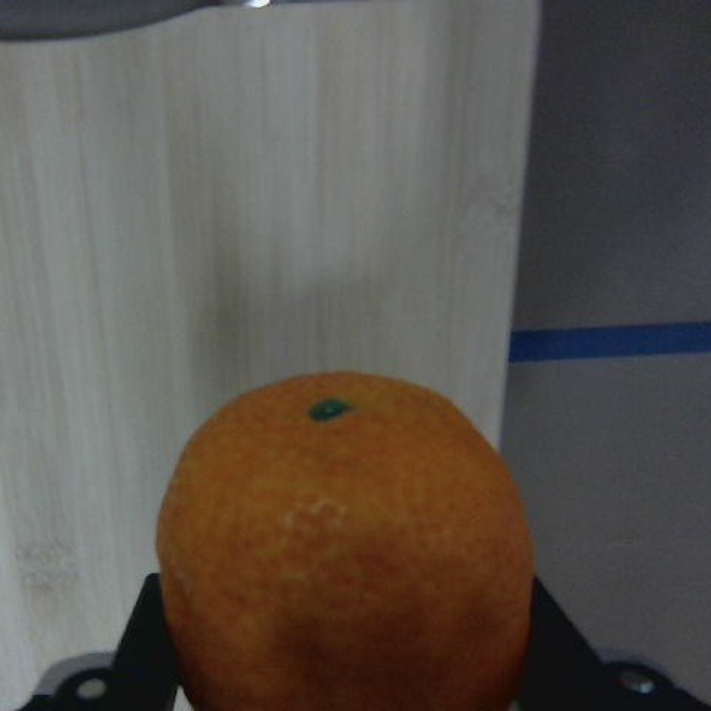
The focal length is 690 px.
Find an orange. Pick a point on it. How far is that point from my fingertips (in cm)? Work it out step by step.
Where the fingertips would meet: at (335, 603), depth ≈ 16.0 cm
Orange: at (345, 548), depth ≈ 11.1 cm
Forward = object depth - fingertip depth = 11.1 - 16.0 = -4.9 cm
Right of the fingertips ≈ -0.2 cm
Down from the fingertips ≈ -2.7 cm
Total distance = √(forward² + right² + down²) = √((-4.9)² + (-0.2)² + (-2.7)²) = 5.6 cm
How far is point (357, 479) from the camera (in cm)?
11.7
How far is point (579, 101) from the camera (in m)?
0.195
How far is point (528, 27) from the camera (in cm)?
18.1
